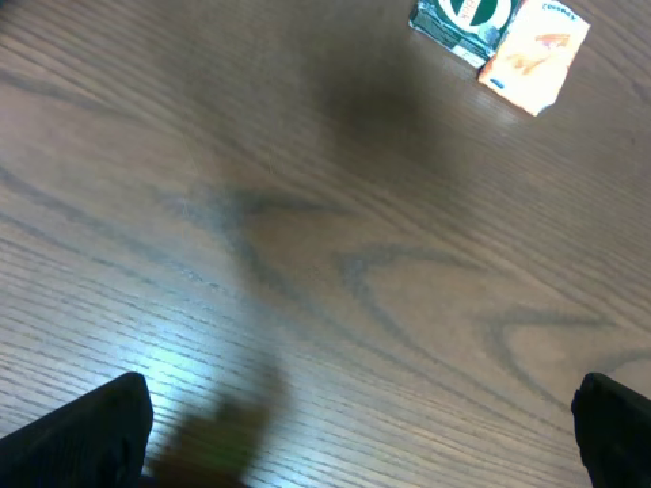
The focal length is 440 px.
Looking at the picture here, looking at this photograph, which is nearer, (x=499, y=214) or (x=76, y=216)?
(x=76, y=216)

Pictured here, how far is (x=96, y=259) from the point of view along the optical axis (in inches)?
10.21

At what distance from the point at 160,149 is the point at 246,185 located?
5.3 centimetres

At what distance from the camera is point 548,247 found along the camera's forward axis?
314mm

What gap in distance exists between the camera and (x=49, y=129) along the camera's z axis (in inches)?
10.23

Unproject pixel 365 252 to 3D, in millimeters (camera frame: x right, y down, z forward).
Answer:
(27, 6, 288)

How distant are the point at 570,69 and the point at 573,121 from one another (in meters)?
0.041

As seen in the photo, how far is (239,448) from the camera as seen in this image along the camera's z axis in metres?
0.267

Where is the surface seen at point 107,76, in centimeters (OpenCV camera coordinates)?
(-12.8, -9.9, 26.8)

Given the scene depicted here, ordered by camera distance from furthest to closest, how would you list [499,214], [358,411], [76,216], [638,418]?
[499,214], [358,411], [76,216], [638,418]

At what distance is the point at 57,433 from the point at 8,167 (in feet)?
0.772

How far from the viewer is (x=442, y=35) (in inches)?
11.68

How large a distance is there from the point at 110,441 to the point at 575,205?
13.24 inches

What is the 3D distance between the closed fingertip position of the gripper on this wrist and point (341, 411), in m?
0.198

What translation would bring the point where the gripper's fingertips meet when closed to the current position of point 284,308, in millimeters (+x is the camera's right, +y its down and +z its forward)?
(-31, 6, 182)

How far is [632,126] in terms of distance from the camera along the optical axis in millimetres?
336

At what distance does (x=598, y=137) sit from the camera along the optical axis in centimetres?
32.9

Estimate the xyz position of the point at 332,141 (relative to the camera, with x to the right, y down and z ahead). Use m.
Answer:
(0.005, -0.067, 0.289)

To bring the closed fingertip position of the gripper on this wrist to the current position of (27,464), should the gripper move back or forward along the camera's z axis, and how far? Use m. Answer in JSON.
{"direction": "back", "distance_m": 0.027}

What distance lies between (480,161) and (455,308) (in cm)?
10.6

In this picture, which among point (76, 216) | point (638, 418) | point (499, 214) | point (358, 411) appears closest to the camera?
point (638, 418)

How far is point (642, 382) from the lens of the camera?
1.058 ft

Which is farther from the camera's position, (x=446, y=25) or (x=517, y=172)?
(x=517, y=172)

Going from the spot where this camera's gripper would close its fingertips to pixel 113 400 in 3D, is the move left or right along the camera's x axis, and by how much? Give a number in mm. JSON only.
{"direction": "left", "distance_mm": 47}

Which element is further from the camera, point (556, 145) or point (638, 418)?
point (556, 145)

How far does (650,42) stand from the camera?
13.57 inches

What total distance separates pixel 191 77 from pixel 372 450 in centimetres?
26.1
